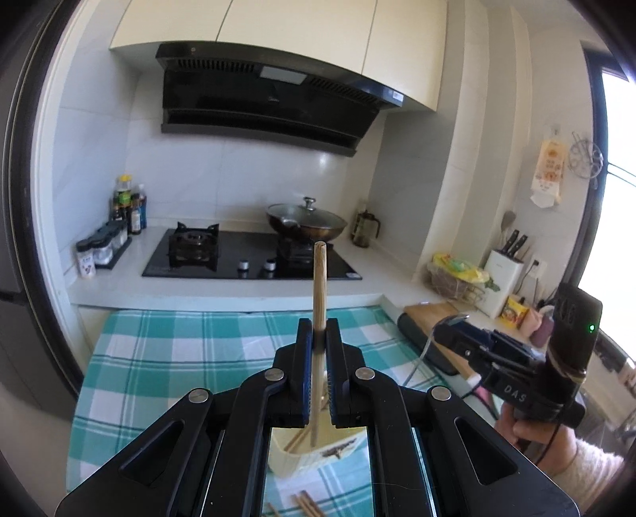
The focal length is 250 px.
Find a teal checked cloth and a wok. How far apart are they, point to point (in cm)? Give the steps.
Teal checked cloth: at (151, 356), depth ≈ 43.4 cm
Wok: at (294, 221), depth ≈ 79.4 cm
Offset across the image ≈ 46.0 cm
Depth offset = 79.4 - 43.4 = 36.0 cm
Straight-line distance = sqrt(offset across the image^2 + depth offset^2) = sqrt(46.0^2 + 36.0^2) = 58.4 cm
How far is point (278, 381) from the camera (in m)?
0.073
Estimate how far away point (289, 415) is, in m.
0.063
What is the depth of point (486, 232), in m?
0.820
